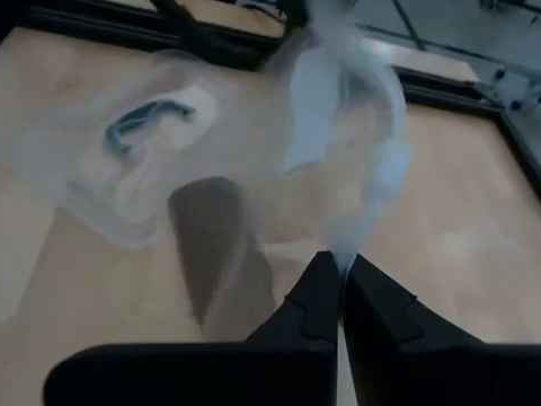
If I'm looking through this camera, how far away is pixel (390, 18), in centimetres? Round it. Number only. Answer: 274
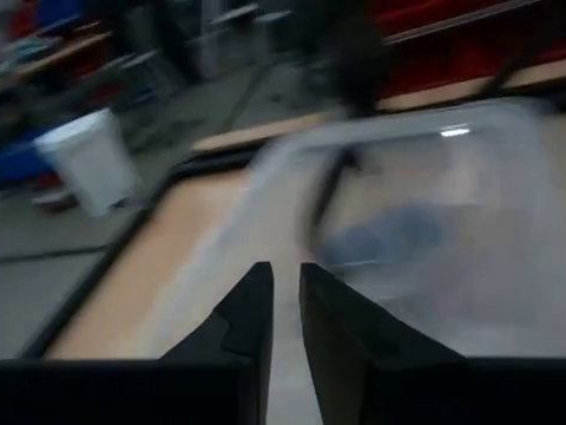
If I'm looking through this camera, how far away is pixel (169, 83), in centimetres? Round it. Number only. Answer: 331
